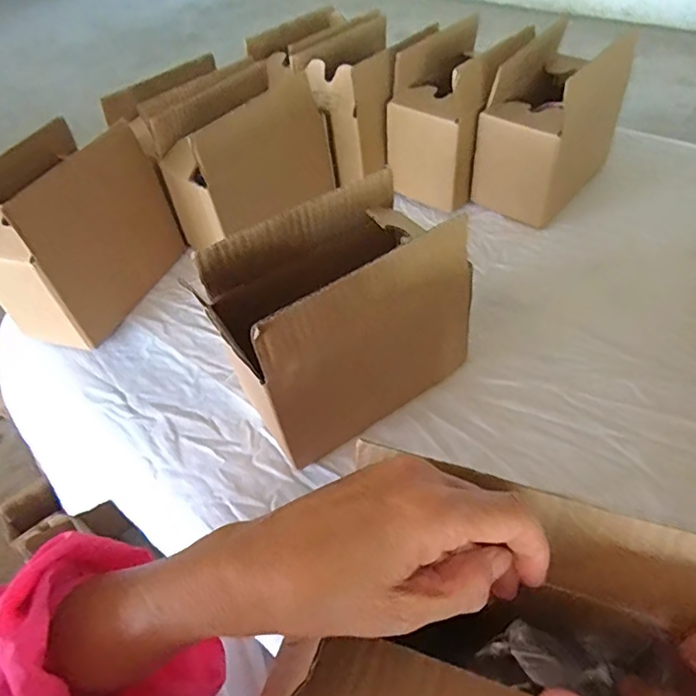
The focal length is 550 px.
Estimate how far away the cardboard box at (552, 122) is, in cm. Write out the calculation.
Endpoints: (566, 21), (512, 220)
True size ≈ 23.2 cm
Size in pixels = √((566 - 512)² + (220 - 21)²) = 206 px
Depth = focal length × true size / size in pixels = 550 × 23.2 / 206 = 61.9 cm
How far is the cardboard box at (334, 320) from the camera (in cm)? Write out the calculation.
Endpoints: (222, 339), (466, 218)
True size ≈ 21.0 cm
Size in pixels = √((466 - 222)² + (339 - 218)²) = 272 px
Depth = focal length × true size / size in pixels = 550 × 21.0 / 272 = 42.5 cm
